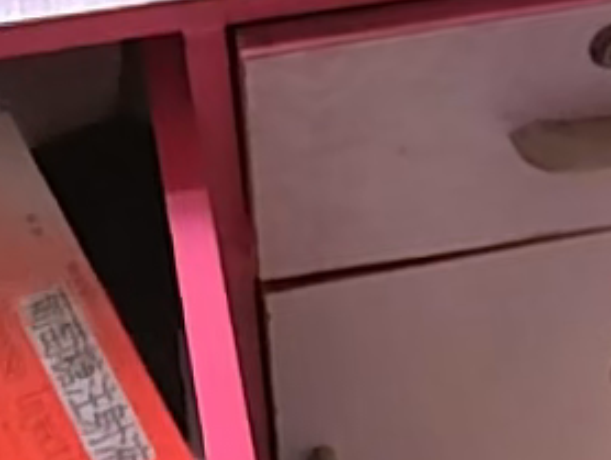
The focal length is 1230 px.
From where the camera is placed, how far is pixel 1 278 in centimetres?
44.8

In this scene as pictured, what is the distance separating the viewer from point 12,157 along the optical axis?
1.525 feet

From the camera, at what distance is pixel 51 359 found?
1.459 feet

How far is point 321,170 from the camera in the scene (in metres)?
0.483

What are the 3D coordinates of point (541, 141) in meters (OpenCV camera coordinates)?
(0.091, -0.034, 0.487)

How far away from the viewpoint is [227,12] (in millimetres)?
431

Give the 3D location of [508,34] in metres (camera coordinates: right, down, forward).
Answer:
(0.071, -0.069, 0.442)

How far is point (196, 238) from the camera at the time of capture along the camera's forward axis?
43.7 cm

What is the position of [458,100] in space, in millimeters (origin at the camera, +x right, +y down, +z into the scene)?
(56, -48, 461)

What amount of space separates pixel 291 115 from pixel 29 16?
4.04 inches

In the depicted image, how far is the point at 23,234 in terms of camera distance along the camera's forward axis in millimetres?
456

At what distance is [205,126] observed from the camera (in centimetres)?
47.4

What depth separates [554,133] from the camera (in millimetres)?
485
